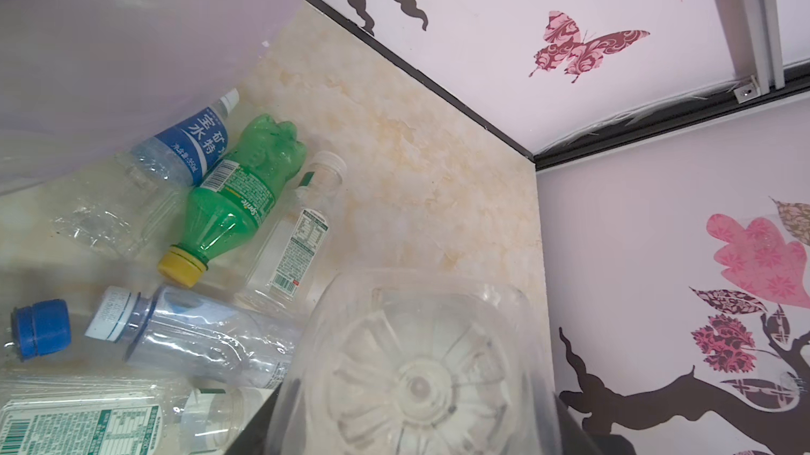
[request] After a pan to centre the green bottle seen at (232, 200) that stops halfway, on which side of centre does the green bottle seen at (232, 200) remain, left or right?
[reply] Left.
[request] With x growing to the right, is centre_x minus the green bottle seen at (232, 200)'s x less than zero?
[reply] No.
